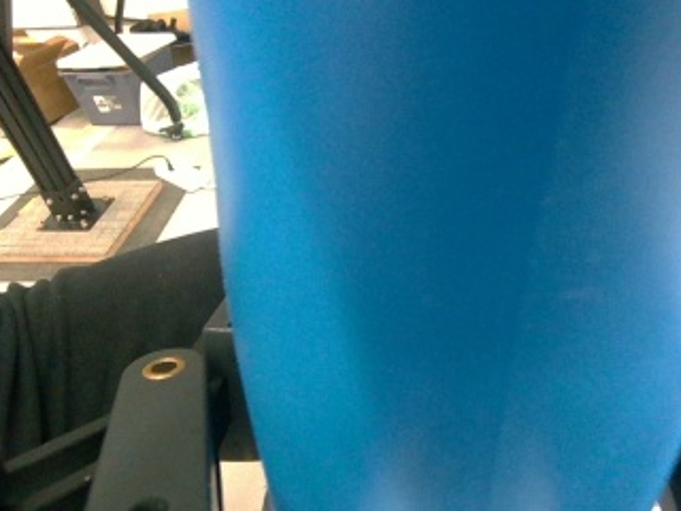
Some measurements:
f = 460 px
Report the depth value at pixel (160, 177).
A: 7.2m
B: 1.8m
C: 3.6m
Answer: B
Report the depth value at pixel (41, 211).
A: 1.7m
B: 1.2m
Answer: A
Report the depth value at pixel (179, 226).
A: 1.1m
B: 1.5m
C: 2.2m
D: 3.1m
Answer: B
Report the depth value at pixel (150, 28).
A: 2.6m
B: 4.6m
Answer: A
